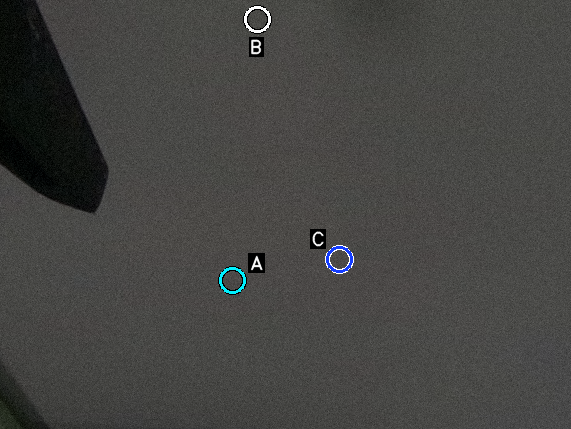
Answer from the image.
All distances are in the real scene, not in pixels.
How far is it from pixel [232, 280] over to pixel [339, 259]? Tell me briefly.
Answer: Roughly 2.0 inches.
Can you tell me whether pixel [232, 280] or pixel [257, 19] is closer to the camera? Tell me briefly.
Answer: Closer: pixel [257, 19]
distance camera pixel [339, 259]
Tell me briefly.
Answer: Looks like 11.3 inches.
